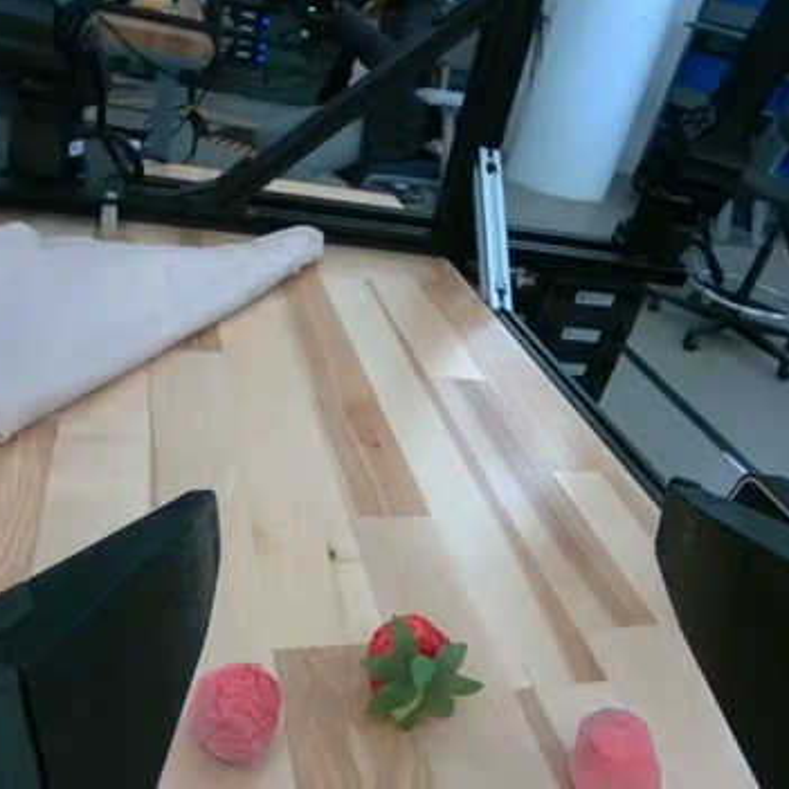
the pink berry L/R of the jaws = left
end effector tip to the strawberry distance (centimetres) = 15.5
sensor-to-pink berry distance (centimetres) = 22.4
Wrist image vertical direction from the gripper's centerline for the pink berry = down
